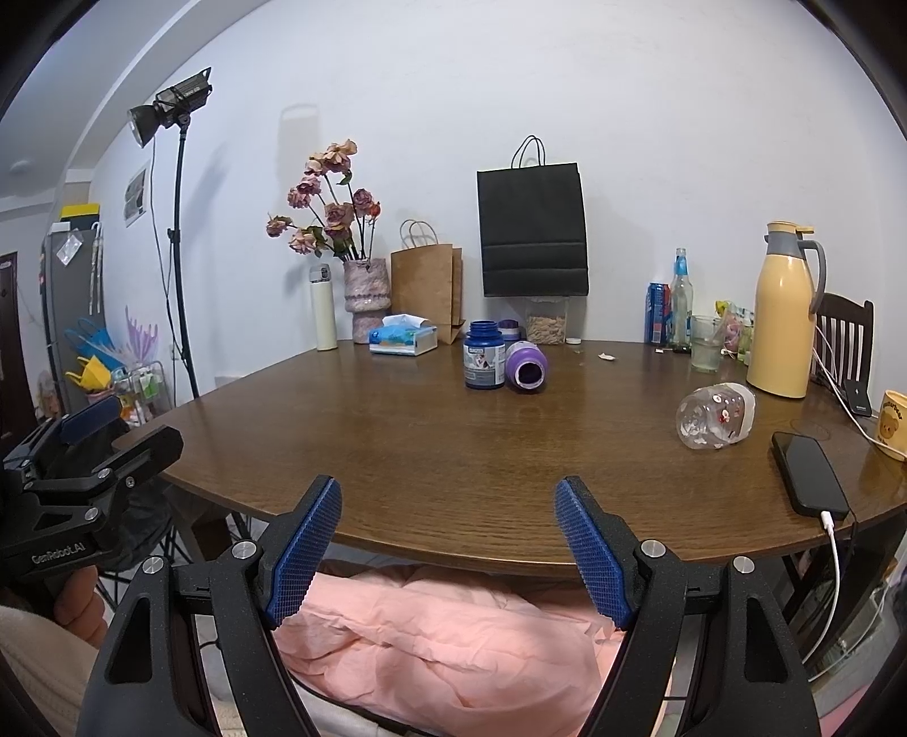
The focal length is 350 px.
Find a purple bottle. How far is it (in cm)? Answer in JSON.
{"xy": [526, 367], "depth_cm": 49.4}
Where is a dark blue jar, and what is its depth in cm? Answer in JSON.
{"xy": [483, 356], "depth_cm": 50.3}
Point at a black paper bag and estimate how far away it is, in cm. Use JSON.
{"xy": [533, 227], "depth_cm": 72.3}
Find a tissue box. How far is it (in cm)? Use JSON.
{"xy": [404, 336], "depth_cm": 75.7}
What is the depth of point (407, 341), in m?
0.757
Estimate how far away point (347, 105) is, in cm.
83.2
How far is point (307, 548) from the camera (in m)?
0.080
